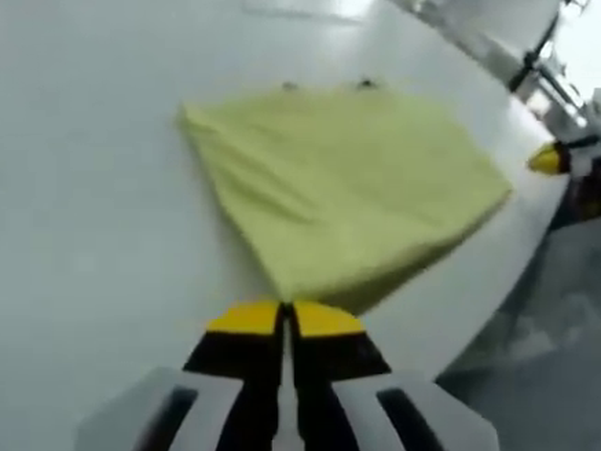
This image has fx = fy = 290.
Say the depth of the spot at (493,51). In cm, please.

About 165.3cm.

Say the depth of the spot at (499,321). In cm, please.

About 21.9cm.

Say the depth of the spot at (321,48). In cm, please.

About 39.1cm.

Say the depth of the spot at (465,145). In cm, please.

About 34.5cm.

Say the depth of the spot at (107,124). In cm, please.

About 20.7cm.

